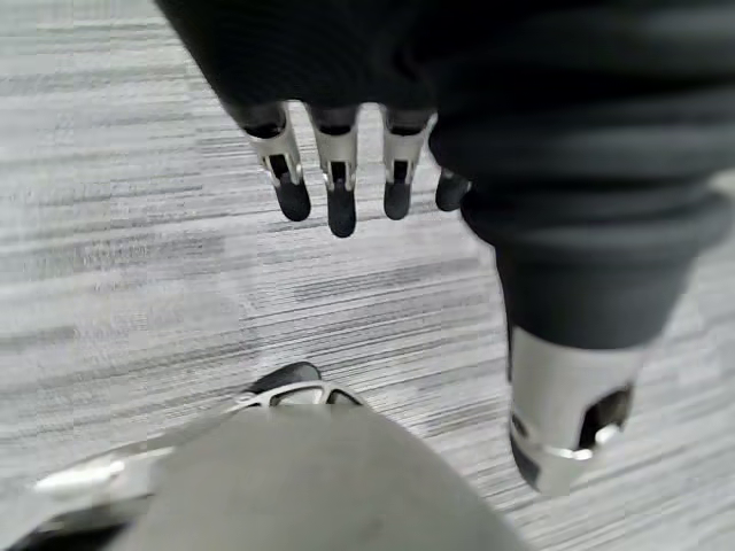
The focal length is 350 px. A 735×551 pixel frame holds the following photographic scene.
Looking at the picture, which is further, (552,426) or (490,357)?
(490,357)

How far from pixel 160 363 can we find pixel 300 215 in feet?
1.50

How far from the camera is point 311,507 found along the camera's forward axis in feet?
0.44

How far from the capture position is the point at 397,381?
57.3 cm

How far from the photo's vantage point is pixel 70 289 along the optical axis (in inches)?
19.40

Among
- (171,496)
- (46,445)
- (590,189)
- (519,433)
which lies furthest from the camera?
(46,445)

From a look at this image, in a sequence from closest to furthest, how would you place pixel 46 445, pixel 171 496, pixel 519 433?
pixel 519 433
pixel 171 496
pixel 46 445

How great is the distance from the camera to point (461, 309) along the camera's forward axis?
0.61 m

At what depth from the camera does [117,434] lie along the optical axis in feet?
1.59

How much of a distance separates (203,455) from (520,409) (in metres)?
0.17

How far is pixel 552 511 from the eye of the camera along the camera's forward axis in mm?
600

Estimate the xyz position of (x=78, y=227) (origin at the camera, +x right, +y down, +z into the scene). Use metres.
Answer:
(-0.439, -0.084, 0.504)

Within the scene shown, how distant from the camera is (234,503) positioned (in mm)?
138

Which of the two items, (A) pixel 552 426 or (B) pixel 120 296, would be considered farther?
(B) pixel 120 296

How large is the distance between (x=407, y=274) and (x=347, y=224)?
0.42 meters

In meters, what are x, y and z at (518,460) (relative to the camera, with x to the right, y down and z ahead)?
(0.031, 0.039, 0.076)

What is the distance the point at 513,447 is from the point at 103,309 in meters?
0.60

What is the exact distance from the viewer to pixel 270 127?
0.402 feet

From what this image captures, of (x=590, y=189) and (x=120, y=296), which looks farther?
(x=120, y=296)

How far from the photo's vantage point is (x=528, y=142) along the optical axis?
0.160 ft

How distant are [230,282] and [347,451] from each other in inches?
16.99

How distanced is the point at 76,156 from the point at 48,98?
4.07 inches

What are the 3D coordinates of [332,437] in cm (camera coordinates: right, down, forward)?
(-2.4, 8.1, 18.3)
